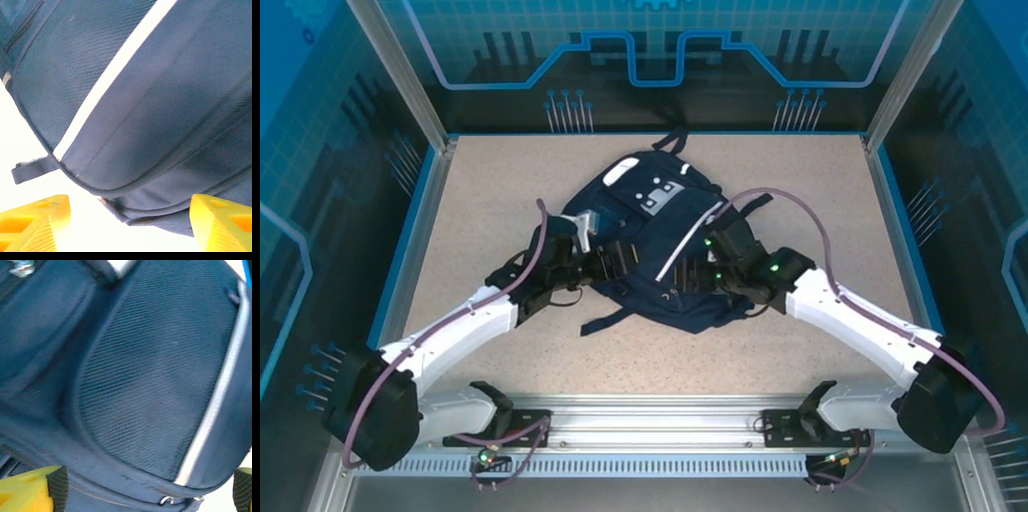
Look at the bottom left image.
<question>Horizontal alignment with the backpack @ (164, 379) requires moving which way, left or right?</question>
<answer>right</answer>
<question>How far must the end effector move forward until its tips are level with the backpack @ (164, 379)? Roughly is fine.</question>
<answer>about 9 centimeters</answer>
